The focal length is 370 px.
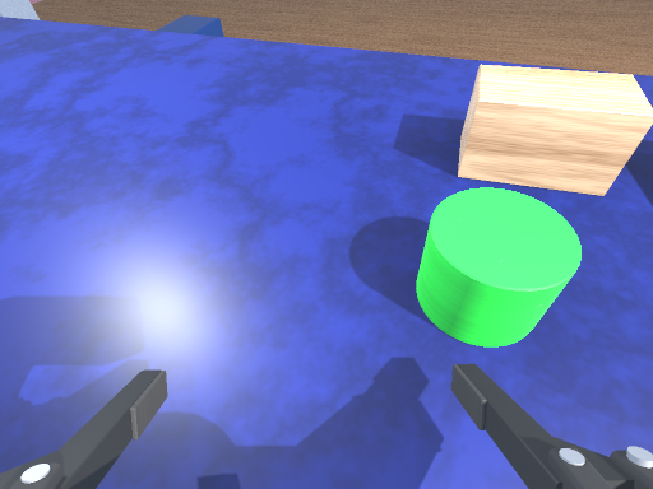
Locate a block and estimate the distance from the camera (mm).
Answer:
(552, 127), 190 mm

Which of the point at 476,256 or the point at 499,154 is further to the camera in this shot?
the point at 499,154

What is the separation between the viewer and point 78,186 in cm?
23.9

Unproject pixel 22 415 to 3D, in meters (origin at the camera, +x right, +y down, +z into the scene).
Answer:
(-0.118, 0.067, 0.142)

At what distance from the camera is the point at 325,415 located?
0.14 m

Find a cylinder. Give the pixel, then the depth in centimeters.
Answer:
[494, 265], 12.9 centimeters

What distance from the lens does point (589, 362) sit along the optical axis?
146mm

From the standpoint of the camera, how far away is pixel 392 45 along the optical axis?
2.55m

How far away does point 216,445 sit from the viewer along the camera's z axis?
13.2cm

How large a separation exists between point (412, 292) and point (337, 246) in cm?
4.6

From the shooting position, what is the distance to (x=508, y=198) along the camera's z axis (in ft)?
0.50

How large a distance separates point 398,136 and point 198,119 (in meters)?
0.16

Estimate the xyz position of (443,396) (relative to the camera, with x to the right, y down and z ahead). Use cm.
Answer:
(4.5, 5.8, 14.0)

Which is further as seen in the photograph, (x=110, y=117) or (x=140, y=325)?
(x=110, y=117)

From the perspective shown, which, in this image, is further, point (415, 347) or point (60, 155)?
point (60, 155)

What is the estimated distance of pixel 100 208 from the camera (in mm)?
224

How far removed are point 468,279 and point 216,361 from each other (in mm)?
106

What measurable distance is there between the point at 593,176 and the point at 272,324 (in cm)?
19.2

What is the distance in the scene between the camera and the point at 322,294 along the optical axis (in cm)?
17.4
